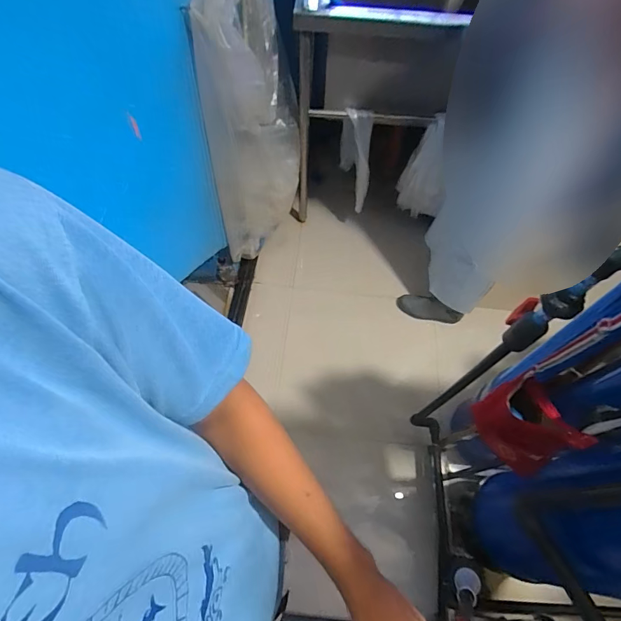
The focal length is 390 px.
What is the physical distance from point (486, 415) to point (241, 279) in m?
1.00

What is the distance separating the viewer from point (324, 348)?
1.70 metres

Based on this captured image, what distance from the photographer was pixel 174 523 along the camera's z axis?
0.795 feet

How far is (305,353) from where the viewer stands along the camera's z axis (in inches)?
67.76

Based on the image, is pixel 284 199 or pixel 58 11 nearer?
pixel 58 11

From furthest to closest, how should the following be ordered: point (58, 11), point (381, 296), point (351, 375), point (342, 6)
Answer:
point (381, 296), point (351, 375), point (342, 6), point (58, 11)

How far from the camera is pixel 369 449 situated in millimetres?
1360

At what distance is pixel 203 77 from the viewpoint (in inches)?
32.93

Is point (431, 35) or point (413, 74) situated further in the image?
point (413, 74)

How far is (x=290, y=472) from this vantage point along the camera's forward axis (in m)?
0.37

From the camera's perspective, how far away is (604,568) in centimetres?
68.1

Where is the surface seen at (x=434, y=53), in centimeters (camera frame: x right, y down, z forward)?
(35.6, -74.0, 111.3)

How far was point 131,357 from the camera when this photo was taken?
208mm

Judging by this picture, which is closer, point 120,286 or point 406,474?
point 120,286

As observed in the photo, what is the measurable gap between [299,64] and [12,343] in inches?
47.61

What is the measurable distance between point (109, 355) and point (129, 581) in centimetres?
11.6

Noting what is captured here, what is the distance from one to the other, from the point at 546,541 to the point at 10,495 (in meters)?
1.00

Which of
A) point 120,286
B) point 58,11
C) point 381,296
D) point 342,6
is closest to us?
point 120,286

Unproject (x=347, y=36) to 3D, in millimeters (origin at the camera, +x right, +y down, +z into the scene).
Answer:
(102, -747, 1055)

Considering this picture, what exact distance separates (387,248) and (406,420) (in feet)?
2.53

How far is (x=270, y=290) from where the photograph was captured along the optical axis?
5.346ft

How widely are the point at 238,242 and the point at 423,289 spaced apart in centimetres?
84.0

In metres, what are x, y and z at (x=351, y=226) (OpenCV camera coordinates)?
(0.178, -0.365, 1.675)
